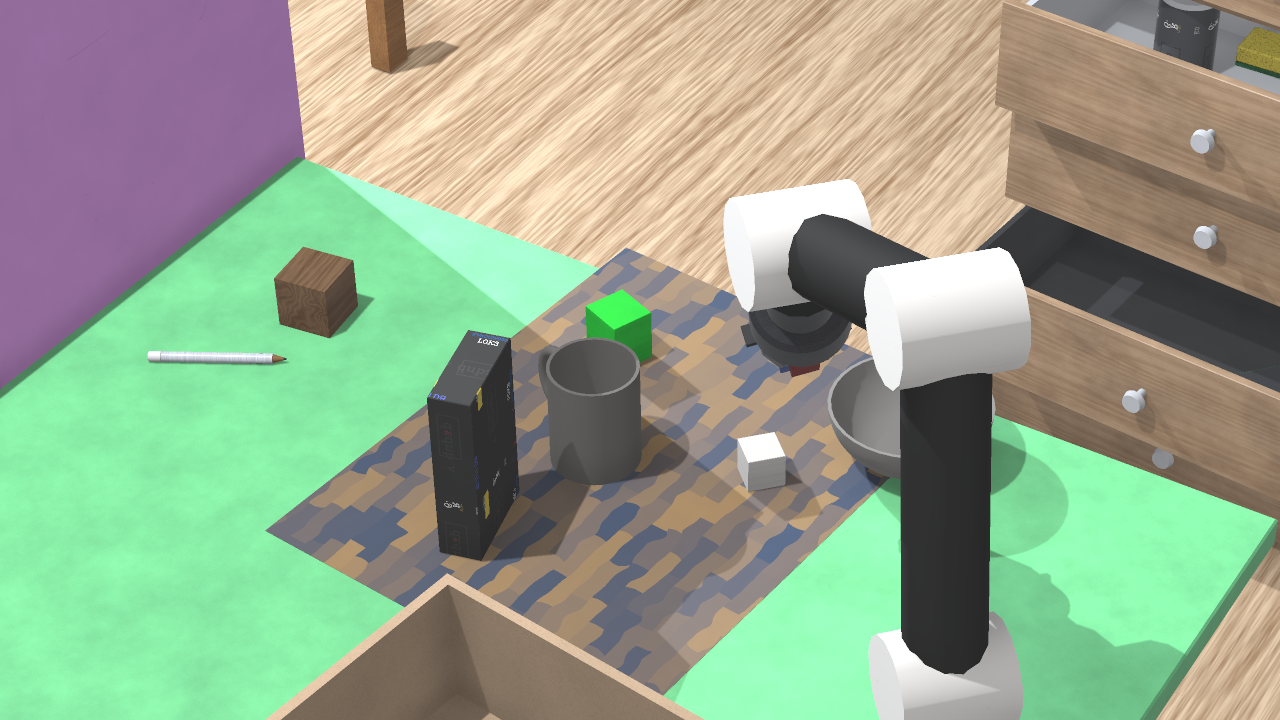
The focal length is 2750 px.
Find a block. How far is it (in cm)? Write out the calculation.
Location: (621, 322)
Edges: (587, 305), (651, 334)
Apparent span = √((651 - 587)² + (334 - 305)²) = 70 px
True span ≈ 6.4 cm
Distance from the camera = focal length × true span / apparent span = 2750 × 6.4 / 70 = 251.4 cm
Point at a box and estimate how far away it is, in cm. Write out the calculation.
Location: (474, 444)
Edges: (466, 333), (479, 560)
Apparent span = √((479 - 466)² + (560 - 333)²) = 227 px
True span ≈ 19.1 cm
Distance from the camera = focal length × true span / apparent span = 2750 × 19.1 / 227 = 231.4 cm
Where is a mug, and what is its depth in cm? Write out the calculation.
Location: (592, 409)
Edges: (588, 338), (592, 484)
Apparent span = √((592 - 588)² + (484 - 338)²) = 146 px
True span ≈ 12.5 cm
Distance from the camera = focal length × true span / apparent span = 2750 × 12.5 / 146 = 235.4 cm
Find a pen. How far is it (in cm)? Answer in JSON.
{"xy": [213, 357], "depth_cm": 248.9}
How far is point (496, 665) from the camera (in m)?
2.101
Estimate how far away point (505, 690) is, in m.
2.111
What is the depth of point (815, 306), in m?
1.939
